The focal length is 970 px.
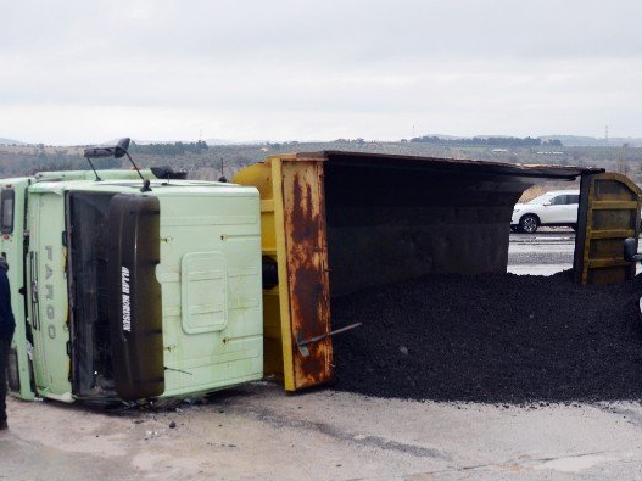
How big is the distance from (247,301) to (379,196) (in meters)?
3.21

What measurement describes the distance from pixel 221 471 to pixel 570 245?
21958 mm

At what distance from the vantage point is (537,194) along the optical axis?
37612 mm

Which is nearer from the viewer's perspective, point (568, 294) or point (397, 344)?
point (397, 344)

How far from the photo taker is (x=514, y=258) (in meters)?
22.3

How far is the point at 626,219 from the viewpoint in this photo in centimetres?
1366

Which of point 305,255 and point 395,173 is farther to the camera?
point 395,173

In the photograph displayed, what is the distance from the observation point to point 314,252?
841 centimetres

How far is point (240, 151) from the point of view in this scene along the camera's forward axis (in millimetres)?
59827

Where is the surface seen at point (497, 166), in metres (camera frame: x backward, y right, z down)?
(-10.83, 1.97, -0.83)

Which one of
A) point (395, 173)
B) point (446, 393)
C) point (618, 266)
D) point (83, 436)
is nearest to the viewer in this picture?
point (83, 436)

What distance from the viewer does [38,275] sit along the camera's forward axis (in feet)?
26.1

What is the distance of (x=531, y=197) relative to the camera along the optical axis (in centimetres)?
3572

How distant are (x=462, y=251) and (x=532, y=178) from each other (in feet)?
4.55

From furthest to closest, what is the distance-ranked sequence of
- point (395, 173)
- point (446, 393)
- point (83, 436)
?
1. point (395, 173)
2. point (446, 393)
3. point (83, 436)

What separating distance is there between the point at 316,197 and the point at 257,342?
135 cm

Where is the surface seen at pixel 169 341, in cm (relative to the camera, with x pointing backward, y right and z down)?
(-770, -119, 79)

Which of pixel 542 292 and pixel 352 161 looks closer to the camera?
pixel 352 161

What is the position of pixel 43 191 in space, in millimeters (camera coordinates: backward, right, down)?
(-7869, -2241, -394)

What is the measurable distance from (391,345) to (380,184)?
1995 millimetres

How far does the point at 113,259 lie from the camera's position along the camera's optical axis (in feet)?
24.4

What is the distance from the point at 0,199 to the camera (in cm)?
833

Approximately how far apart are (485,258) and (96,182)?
6.97m
